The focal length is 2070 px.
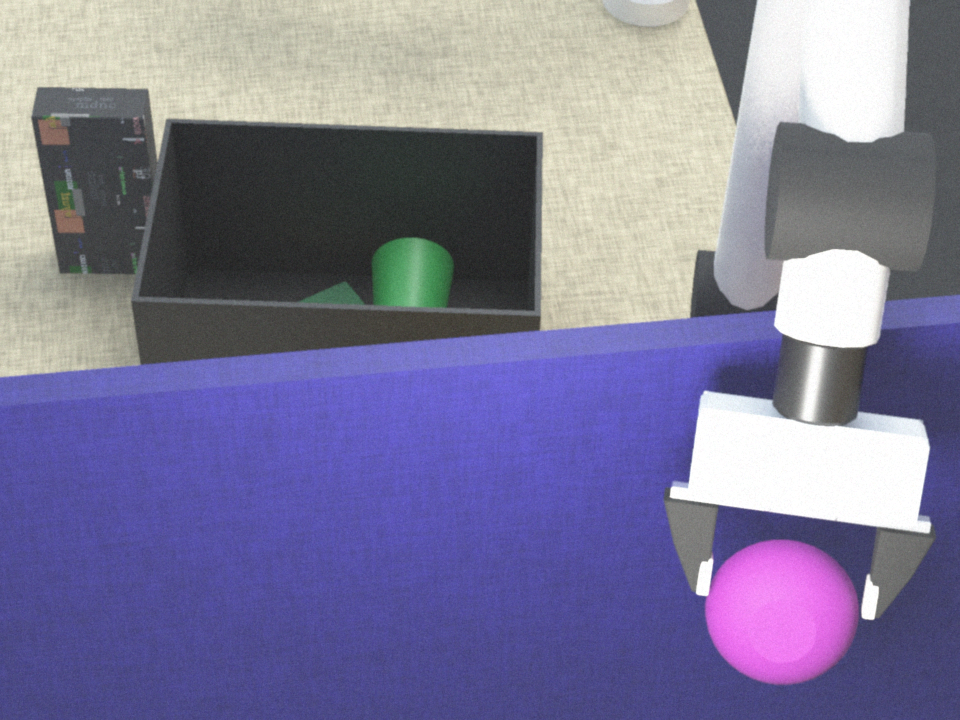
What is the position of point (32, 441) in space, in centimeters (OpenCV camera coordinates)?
(-23.4, 4.3, 108.4)

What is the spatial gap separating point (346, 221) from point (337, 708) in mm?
526

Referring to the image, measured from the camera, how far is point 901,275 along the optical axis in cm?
308.2

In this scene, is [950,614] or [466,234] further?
[466,234]

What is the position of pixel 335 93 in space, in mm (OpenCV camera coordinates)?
(-135, -248, 1927)

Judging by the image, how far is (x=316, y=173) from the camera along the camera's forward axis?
5.511 ft

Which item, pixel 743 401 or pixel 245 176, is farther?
pixel 245 176

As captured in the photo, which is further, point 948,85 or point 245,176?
point 948,85

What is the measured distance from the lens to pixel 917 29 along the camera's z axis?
11.376 ft

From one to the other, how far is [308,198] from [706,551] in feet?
2.33

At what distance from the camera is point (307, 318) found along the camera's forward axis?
4.991 feet

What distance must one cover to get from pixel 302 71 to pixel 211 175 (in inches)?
11.56

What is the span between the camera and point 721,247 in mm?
1480

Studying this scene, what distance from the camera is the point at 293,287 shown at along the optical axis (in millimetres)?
1756

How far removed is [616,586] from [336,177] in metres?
0.55

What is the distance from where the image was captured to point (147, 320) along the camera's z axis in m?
1.53

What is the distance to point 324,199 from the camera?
5.582 feet
